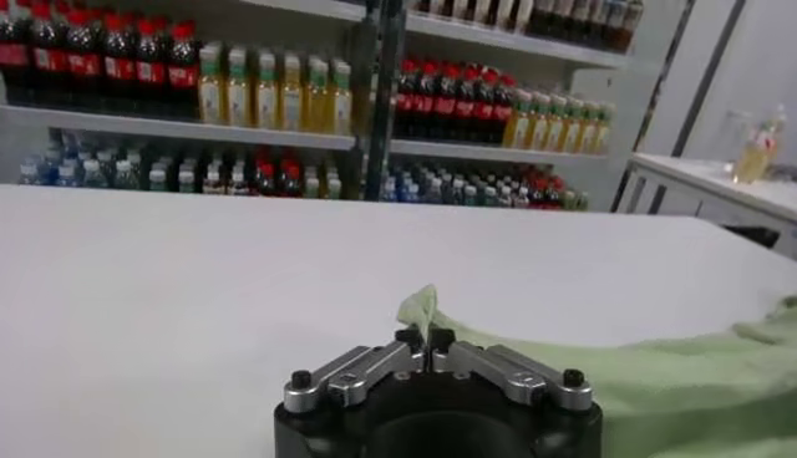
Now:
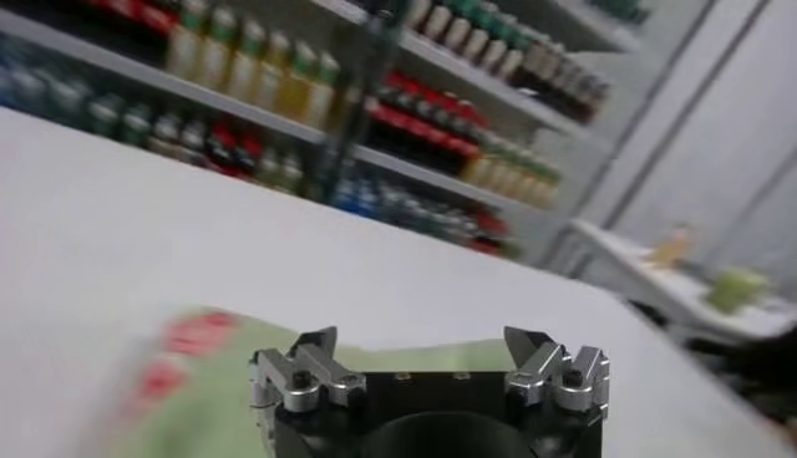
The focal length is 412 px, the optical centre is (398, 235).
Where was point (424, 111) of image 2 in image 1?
[447, 87]
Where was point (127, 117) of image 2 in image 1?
[179, 174]
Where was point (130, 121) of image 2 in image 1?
[181, 177]
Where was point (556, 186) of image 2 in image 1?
[607, 125]
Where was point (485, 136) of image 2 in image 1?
[517, 95]
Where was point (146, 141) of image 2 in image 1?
[199, 190]
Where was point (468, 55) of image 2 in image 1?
[478, 17]
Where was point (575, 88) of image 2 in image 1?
[603, 15]
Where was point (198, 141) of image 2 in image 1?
[241, 178]
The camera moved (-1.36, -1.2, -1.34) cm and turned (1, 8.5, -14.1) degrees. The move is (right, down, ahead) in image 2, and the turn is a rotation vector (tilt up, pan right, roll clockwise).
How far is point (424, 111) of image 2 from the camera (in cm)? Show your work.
Same point in image 1: (447, 87)
Lens distortion: small
Corrected for the turn = (447, 87) rotated by (-1, -8.5, 14.1) degrees = (419, 105)
Disparity in y = 105 - 111 = -6 px, too small to triangulate
Depth: about 133.4 cm
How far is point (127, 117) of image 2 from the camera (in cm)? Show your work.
Same point in image 1: (179, 174)
Lens distortion: small
Corrected for the turn = (179, 174) rotated by (-1, -8.5, 14.1) degrees = (118, 112)
Disparity in x = 118 - 127 = -9 px, too small to triangulate
Depth: about 109.4 cm
